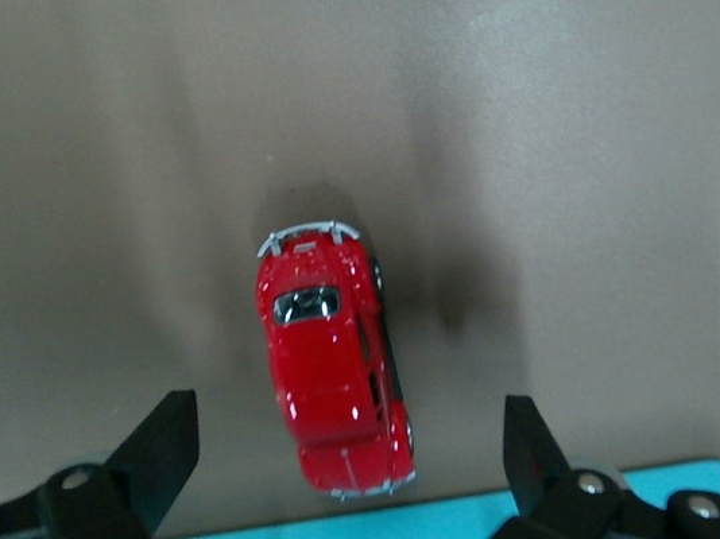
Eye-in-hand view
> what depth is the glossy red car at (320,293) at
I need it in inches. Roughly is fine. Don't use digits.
seven inches
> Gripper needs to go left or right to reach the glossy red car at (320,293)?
left
